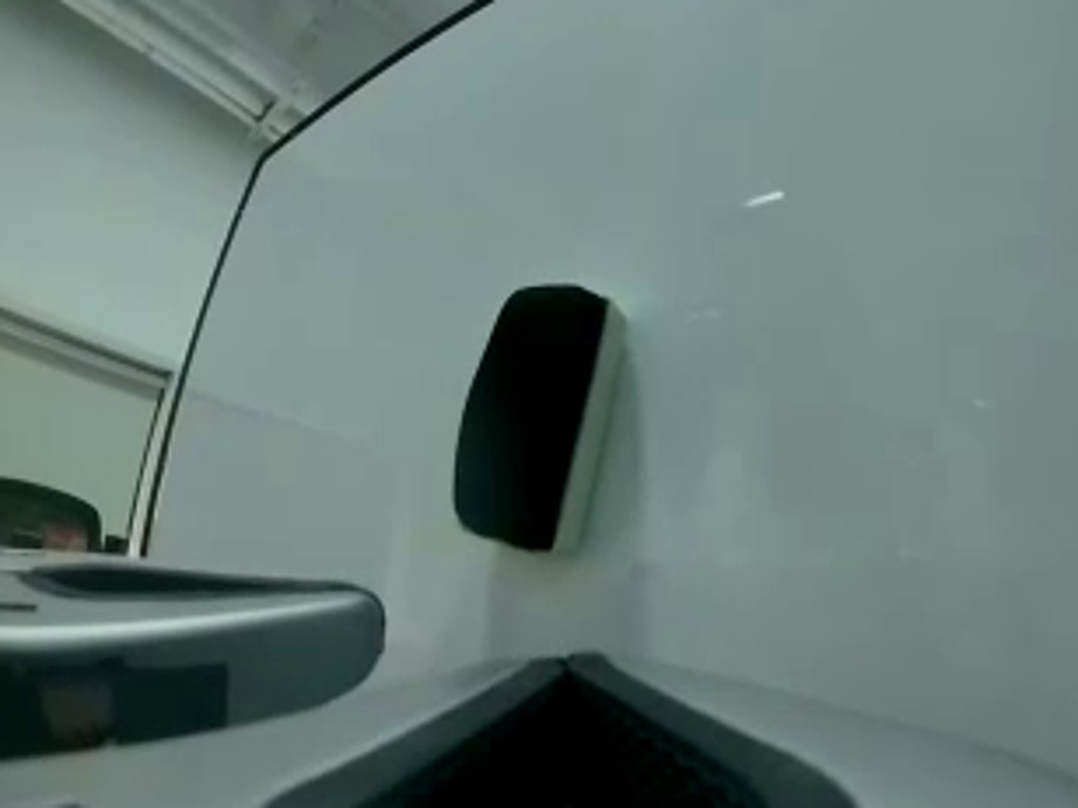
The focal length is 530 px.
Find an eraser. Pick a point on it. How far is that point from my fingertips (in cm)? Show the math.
Where the fingertips would meet: pixel (521, 644), depth ~ 10.7 cm
Eraser: pixel (540, 417), depth ~ 21.5 cm
Forward = object depth - fingertip depth = 21.5 - 10.7 = 10.8 cm
Right of the fingertips ~ 0.2 cm
Down from the fingertips ~ -4.4 cm
Total distance = sqrt(forward**2 + right**2 + down**2) = sqrt(10.8**2 + 0.2**2 + (-4.4)**2) = 11.7 cm
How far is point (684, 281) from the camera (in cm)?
23.1
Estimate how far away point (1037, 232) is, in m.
0.153
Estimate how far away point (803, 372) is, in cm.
19.1
